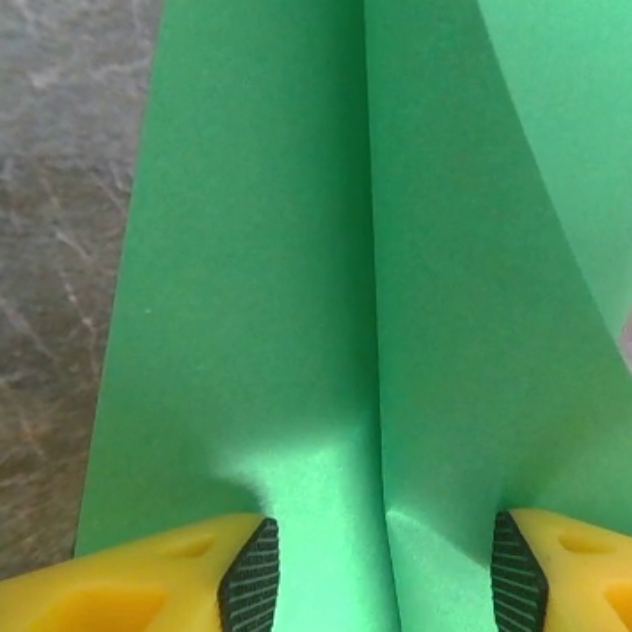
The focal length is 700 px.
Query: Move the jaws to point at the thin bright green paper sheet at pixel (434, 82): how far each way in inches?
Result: 0.2 in right, then 2.3 in up.
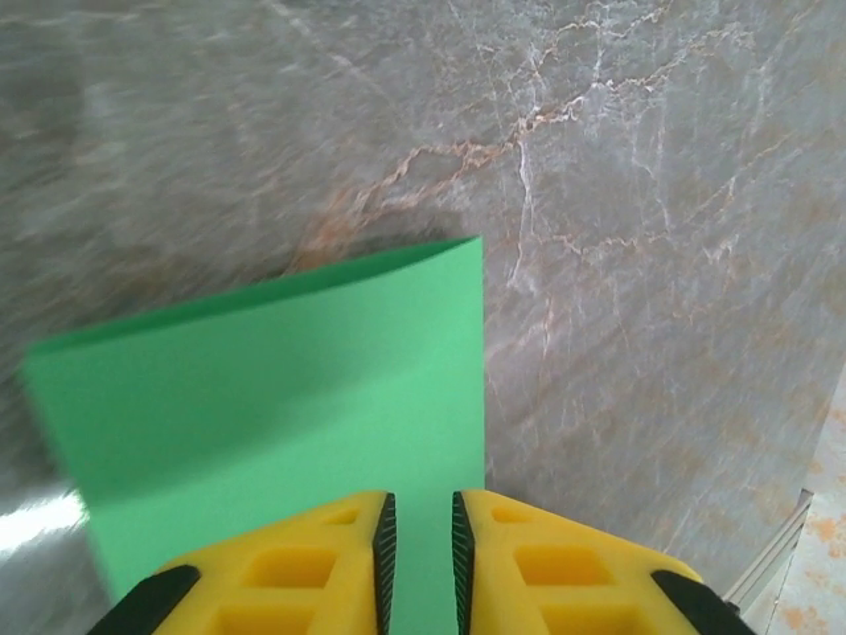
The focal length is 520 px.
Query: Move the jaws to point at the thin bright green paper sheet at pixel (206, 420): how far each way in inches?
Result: 1.6 in left, then 0.5 in up.
